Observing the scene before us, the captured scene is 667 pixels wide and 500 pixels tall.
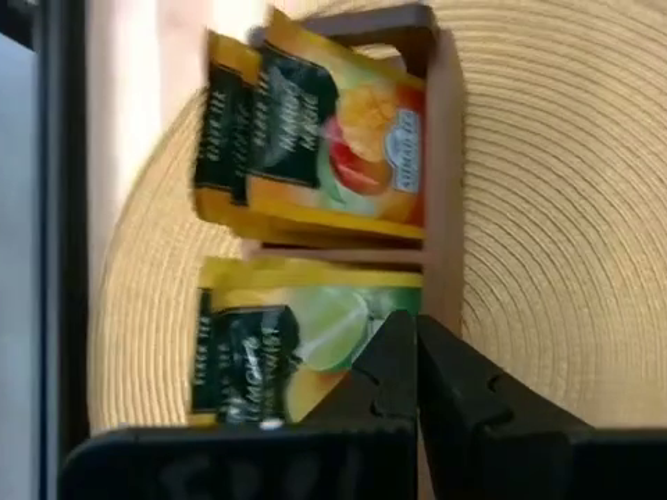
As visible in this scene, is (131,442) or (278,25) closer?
(131,442)

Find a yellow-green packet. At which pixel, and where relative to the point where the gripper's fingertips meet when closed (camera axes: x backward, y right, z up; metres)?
[293,346], offset (-0.039, -0.033, -0.011)

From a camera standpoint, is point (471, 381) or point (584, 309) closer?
point (471, 381)

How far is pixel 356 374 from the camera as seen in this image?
0.073 m

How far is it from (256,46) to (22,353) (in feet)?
0.762

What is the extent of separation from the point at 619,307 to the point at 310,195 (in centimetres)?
12.8

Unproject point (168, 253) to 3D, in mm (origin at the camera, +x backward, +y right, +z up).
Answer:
(-251, -87, -2)

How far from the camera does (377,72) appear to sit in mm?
164

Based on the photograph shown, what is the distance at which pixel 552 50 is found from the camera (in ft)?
0.610

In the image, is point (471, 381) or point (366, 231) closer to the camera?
point (471, 381)

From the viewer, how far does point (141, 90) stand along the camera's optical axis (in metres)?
0.273

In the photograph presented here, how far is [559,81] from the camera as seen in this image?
0.602ft

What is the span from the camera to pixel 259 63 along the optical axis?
0.142 meters

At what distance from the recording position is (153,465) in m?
0.037

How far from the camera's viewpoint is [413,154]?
0.167 m

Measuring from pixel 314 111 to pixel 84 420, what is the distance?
218 mm

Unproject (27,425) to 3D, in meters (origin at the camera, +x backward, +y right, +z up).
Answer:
(-0.267, -0.170, -0.099)

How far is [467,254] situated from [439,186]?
5.2cm
